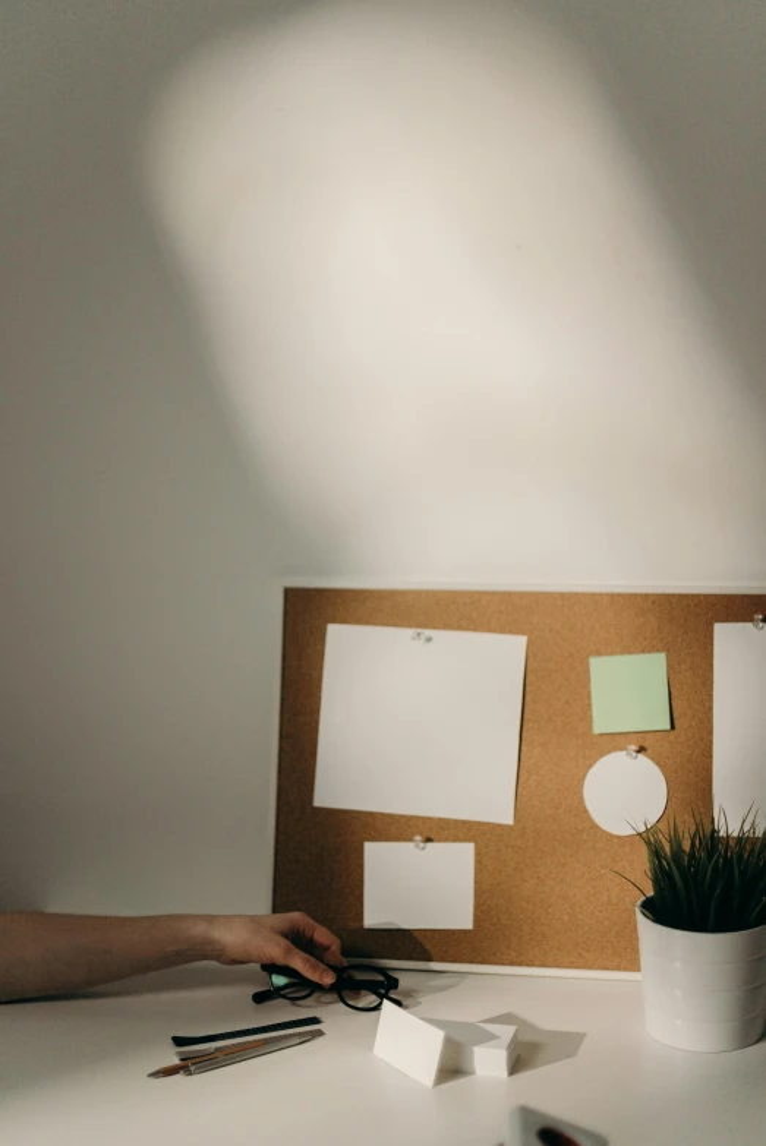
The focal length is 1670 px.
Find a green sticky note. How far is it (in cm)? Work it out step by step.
Position in the image: (630, 693)
Endpoints: (590, 682), (670, 704)
Size in pixels = √((670 − 590)² + (704 − 682)²) = 83 px
Real size ≈ 7.8 cm
Depth = focal length × real size / size in pixels = 1670 × 7.8 / 83 = 156.9 cm
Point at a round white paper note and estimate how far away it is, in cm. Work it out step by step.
Position in the image: (624, 792)
Endpoints: (583, 788), (667, 798)
Size in pixels = √((667 − 583)² + (798 − 788)²) = 85 px
Real size ≈ 8.0 cm
Depth = focal length × real size / size in pixels = 1670 × 8.0 / 85 = 157.2 cm
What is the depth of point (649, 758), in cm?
158.4
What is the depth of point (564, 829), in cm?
159.1
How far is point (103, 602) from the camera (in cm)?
169.5
